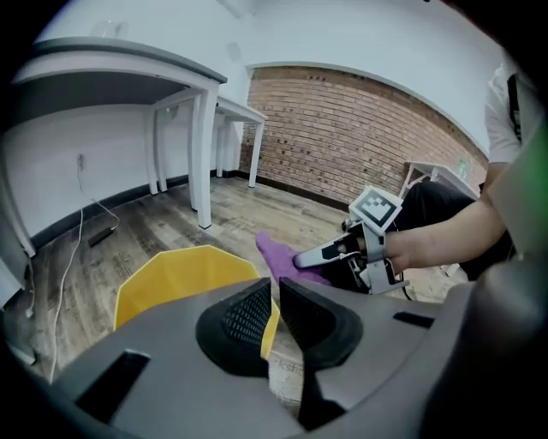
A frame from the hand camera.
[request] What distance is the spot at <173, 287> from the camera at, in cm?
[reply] approx. 20.1 cm
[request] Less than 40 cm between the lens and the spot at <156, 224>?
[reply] no
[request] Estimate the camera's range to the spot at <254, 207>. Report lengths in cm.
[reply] approx. 104.3 cm
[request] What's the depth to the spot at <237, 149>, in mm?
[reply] approx. 1526 mm
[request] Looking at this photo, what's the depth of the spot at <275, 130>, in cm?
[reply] approx. 131.0 cm
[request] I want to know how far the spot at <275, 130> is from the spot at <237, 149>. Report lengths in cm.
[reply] approx. 54.0 cm
